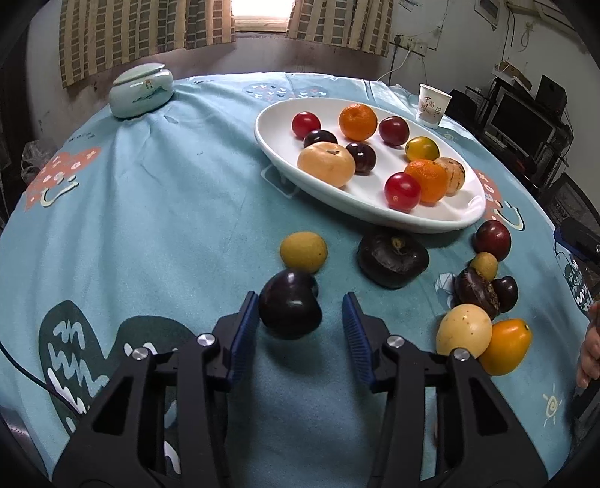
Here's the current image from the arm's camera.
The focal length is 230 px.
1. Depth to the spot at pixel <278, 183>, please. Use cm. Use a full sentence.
The spot at pixel <278, 183> sits 19.3 centimeters from the camera.
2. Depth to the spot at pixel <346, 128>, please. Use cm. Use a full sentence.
The spot at pixel <346, 128> sits 24.2 centimeters from the camera.
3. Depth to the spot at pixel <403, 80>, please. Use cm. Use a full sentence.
The spot at pixel <403, 80> sits 93.5 centimeters from the camera.
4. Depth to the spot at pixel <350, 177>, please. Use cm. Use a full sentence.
The spot at pixel <350, 177> sits 17.1 centimeters from the camera.
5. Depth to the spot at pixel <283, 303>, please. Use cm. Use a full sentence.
The spot at pixel <283, 303> sits 10.1 centimeters from the camera.
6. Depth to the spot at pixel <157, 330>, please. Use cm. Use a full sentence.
The spot at pixel <157, 330> sits 10.1 centimeters from the camera.
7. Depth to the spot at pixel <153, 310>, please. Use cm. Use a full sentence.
The camera sees the spot at pixel <153, 310> at a depth of 10.8 centimeters.
